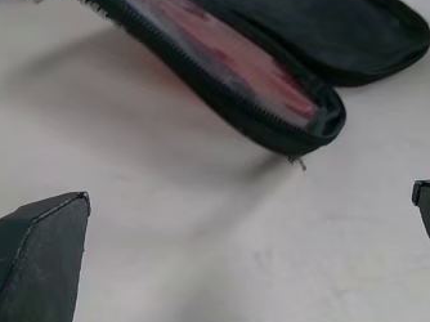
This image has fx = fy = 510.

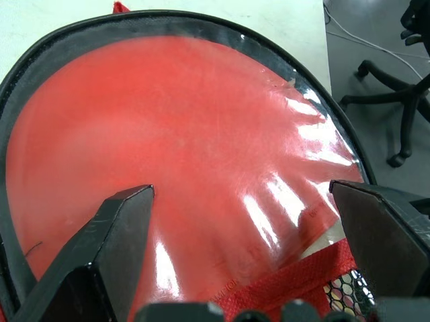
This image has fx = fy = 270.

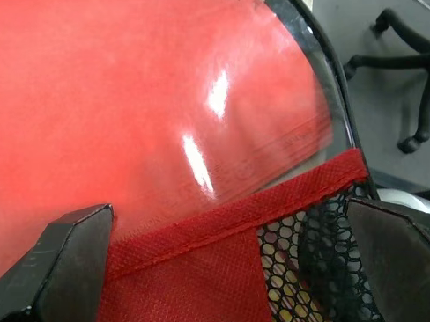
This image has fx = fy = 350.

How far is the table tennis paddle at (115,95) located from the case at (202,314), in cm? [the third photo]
7.6 centimeters
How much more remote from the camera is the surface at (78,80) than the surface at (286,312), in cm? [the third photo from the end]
6.3 centimeters
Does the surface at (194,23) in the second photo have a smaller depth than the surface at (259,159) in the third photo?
no
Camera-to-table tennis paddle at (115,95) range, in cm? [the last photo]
11.6 centimeters
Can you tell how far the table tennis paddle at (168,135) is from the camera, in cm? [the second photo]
11.9 centimeters
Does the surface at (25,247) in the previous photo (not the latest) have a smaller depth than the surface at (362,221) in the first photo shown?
yes
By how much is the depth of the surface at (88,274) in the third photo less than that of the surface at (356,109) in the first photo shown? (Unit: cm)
16.9 centimeters
